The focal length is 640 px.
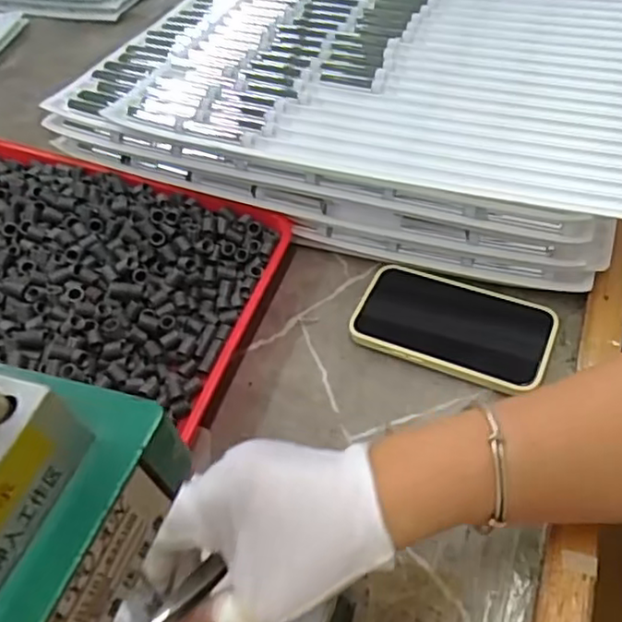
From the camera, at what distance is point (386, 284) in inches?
22.21

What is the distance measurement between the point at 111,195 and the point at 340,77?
0.226 m

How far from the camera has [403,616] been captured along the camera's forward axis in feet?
1.280

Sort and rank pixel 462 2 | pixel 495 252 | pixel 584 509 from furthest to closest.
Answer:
pixel 462 2 → pixel 495 252 → pixel 584 509

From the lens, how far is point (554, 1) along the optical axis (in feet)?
1.912

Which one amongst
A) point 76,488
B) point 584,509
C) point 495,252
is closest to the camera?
point 76,488

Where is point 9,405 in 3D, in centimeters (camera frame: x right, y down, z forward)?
(-7.4, 2.2, 17.5)

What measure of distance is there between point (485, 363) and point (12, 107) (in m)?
0.642

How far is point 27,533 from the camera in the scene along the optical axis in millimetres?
181

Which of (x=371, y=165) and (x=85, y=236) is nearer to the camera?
(x=371, y=165)

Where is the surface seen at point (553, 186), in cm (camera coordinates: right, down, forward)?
(17.0, -8.6, 42.2)

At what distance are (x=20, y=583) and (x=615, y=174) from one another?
1.339 ft

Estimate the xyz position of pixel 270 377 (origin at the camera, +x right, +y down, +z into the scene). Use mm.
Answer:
(-28, 49, 504)

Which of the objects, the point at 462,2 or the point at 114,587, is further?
the point at 462,2

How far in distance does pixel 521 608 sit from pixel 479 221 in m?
0.249

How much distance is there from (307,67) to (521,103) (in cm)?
19.8

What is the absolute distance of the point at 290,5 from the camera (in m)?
0.646

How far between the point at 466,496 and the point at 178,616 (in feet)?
0.456

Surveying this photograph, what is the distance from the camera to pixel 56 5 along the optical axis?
931mm

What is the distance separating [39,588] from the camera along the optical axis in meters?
0.174

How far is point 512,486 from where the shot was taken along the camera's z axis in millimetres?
322

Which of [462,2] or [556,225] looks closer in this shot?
[556,225]

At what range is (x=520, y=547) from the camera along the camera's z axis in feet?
1.296
